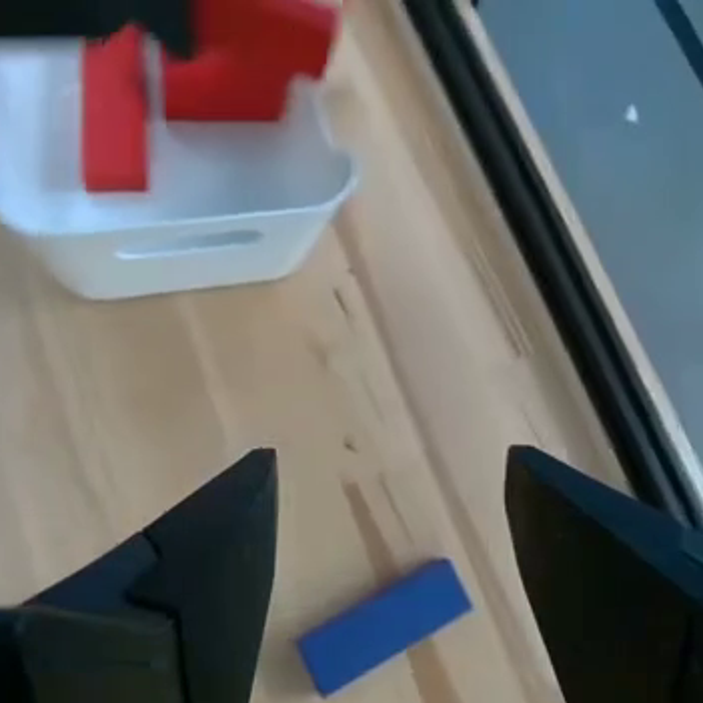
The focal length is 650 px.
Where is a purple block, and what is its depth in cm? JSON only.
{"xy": [383, 625], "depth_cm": 27.5}
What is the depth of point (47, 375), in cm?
29.0
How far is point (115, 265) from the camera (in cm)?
26.3
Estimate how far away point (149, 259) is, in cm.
26.3
